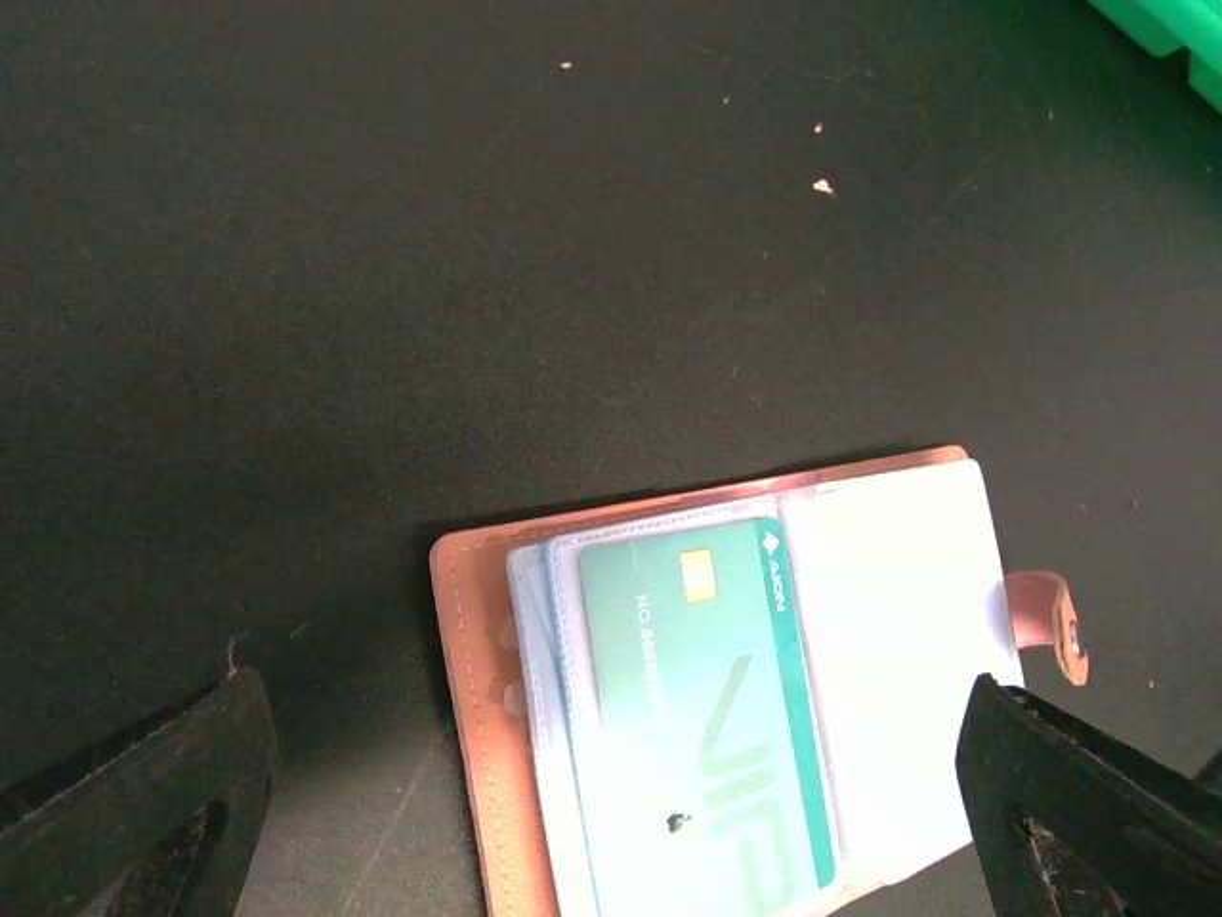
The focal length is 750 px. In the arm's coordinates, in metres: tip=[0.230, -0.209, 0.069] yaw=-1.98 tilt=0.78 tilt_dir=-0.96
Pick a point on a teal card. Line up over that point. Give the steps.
Teal card: pixel (711, 734)
Where the gripper would land: (487, 685)
Offset right in the image ~ 0.049 m
Offset up in the image ~ -0.012 m
Image right, in the arm's axes = (cos(yaw), sin(yaw)) = (cos(-1.98), sin(-1.98)) = (-0.398, -0.917)
Image up, in the arm's axes = (-sin(yaw), cos(yaw)) = (0.917, -0.398)
Move = offset right * image right + offset up * image up = 0.049 * (-0.398, -0.917) + (-0.012) * (0.917, -0.398) = (-0.031, -0.040) m
Goal = tip + move = (0.230, -0.209) + (-0.031, -0.040) = (0.199, -0.249) m
Distance to move = sqrt((-0.031)**2 + (-0.040)**2) = 0.051 m
Lined up to begin with (within 0.02 m)? 0.051 >= 0.02, so no
